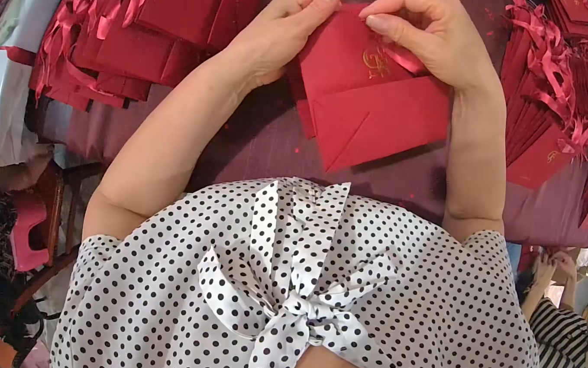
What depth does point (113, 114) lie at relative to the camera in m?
0.257

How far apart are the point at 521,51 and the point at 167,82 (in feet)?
1.632

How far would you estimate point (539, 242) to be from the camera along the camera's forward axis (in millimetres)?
393

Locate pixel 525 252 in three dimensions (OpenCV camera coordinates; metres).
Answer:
(0.821, 0.277, 0.662)

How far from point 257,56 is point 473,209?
28.5 cm

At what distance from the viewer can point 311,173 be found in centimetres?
30.2

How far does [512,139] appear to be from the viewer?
11.94 inches

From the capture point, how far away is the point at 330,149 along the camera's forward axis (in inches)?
9.02

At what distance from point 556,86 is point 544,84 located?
0.101 ft

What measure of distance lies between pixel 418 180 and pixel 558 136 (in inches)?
9.71

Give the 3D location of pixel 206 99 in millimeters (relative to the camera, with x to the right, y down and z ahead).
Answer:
(-75, -70, 207)

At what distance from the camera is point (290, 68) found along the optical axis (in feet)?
0.718

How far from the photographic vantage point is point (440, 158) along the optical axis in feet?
1.075

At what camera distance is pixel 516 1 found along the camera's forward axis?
0.910 feet

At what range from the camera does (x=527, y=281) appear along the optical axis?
62.7 centimetres

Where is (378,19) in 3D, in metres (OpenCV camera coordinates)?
(0.064, -0.129, 0.171)
